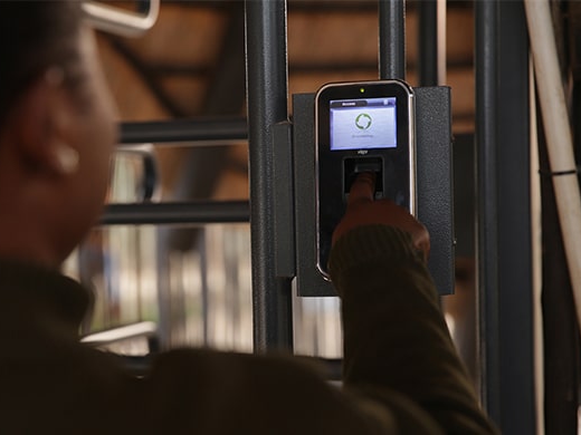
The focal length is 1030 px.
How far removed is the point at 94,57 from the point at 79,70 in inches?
1.4

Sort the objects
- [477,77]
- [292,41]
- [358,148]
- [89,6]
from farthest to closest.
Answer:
[292,41] > [89,6] > [477,77] > [358,148]

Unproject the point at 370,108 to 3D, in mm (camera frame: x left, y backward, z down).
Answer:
(-81, -1047, -110)

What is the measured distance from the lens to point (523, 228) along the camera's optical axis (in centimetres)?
129

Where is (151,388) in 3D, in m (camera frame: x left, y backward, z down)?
(0.08, -0.61, 0.10)

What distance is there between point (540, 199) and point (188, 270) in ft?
16.8

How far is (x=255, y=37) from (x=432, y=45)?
1.47ft

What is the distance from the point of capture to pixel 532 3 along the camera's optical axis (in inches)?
46.9

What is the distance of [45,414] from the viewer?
0.57m

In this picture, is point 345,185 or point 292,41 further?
point 292,41

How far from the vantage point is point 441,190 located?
105 centimetres

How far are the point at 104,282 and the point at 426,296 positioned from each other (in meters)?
4.44

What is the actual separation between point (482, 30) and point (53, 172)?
0.80m

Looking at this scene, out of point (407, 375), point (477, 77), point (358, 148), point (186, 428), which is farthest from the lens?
point (477, 77)

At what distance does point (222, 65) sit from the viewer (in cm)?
580

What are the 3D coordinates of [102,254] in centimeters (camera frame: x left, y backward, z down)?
(89, -486, 18)

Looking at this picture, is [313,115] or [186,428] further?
[313,115]

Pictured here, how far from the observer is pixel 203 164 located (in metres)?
5.99

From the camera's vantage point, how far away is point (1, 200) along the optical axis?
0.58 m

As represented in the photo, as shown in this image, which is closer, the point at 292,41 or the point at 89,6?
the point at 89,6

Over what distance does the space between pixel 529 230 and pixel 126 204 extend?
58 centimetres

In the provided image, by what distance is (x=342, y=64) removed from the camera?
578 centimetres

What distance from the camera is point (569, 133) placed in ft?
4.00
